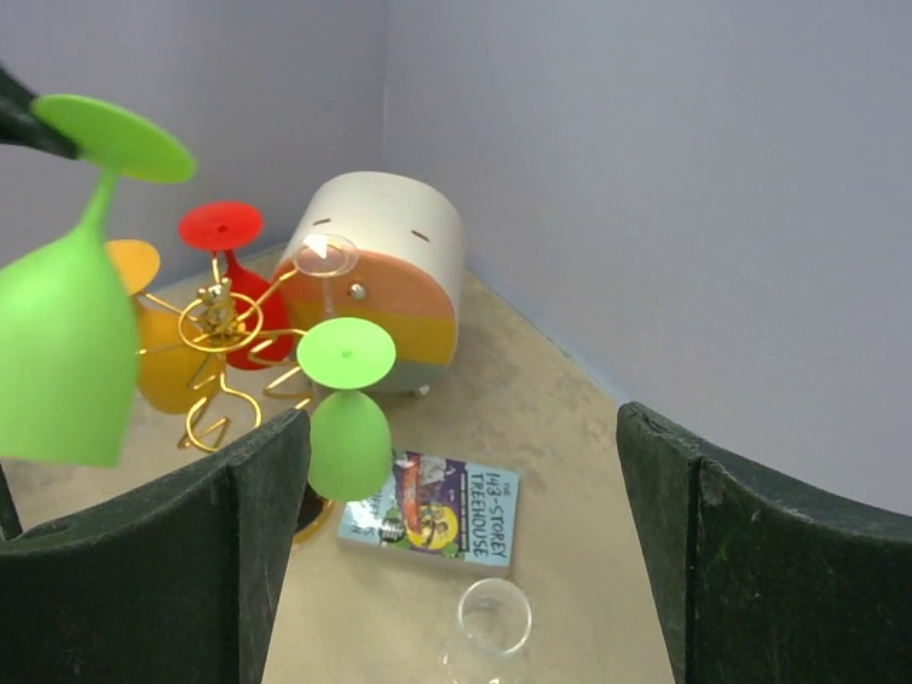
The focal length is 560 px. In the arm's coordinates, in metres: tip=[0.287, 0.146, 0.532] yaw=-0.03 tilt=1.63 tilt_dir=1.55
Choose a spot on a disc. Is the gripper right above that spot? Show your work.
Disc: at (344, 352)
Going straight down, the gripper lands: below the picture
Gap right in the picture ≈ -0.071 m
Gap up in the picture ≈ 0.204 m
Picture right, in the arm's axes = (cos(yaw), sin(yaw)) = (cos(-0.03), sin(-0.03)) = (1.000, -0.030)
Picture up, in the arm's axes = (-sin(yaw), cos(yaw)) = (0.030, 1.000)
Move = gap right × picture right + gap up × picture up = -0.071 × (1.000, -0.030) + 0.204 × (0.030, 1.000) = (-0.065, 0.206) m
Target = tip + move = (0.287, 0.146) + (-0.065, 0.206) = (0.222, 0.352) m
Distance to move = √((-0.065)² + 0.206²) = 0.216 m
Lined up (within 0.02 m)? 0.216 ≥ 0.02, so no
